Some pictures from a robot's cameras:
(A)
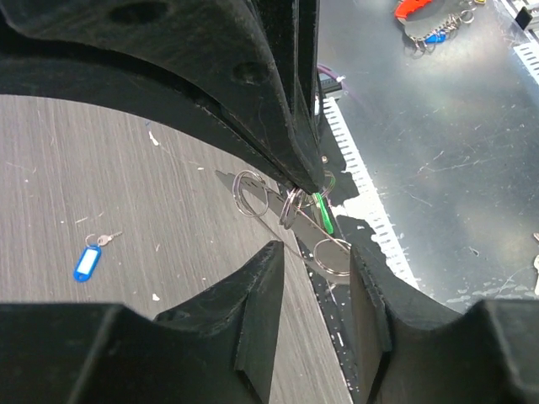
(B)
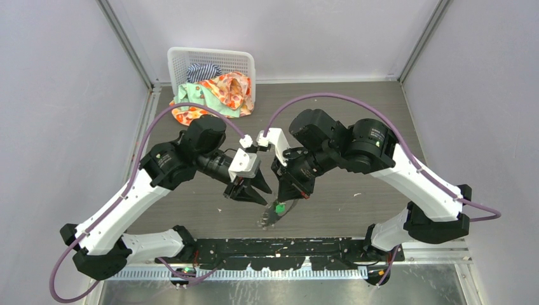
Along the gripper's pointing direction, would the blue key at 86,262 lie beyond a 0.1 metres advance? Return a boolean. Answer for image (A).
true
